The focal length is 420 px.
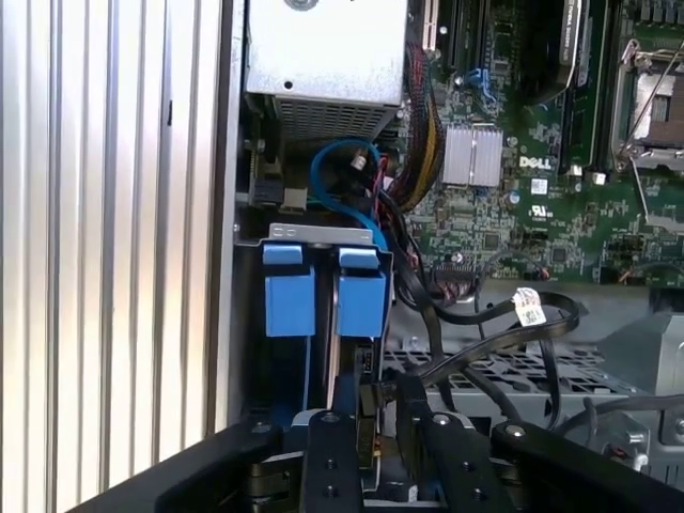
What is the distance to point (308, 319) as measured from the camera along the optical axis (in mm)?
183

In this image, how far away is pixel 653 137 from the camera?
1.085 feet

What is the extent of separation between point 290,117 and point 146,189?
178 mm

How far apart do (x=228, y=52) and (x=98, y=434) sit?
1.028 ft

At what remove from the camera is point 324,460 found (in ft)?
0.303

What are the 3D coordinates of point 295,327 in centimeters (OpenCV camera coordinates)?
(-2.0, 2.8, 18.2)

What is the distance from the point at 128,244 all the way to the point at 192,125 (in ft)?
0.338

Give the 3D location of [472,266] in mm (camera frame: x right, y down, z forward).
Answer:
(101, 4, 328)

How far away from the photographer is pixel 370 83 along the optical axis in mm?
167

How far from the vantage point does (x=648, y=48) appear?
0.325 meters

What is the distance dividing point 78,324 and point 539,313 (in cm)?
32.1

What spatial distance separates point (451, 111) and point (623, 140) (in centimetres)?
14.2

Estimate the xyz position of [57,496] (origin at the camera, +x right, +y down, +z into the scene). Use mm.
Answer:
(-225, 185, 329)

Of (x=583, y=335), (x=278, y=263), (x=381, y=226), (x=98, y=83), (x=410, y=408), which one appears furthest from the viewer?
(x=583, y=335)

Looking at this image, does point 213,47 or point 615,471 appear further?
point 213,47

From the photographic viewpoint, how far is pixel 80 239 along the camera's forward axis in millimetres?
315

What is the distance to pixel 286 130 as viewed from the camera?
8.77 inches

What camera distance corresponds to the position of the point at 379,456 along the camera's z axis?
19.5 cm

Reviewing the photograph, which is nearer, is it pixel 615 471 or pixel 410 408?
pixel 615 471

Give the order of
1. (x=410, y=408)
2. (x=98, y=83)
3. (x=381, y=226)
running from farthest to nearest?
(x=98, y=83) > (x=381, y=226) > (x=410, y=408)

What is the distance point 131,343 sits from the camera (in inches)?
12.88

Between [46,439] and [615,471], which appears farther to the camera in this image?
[46,439]

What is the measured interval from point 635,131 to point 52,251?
0.449 meters
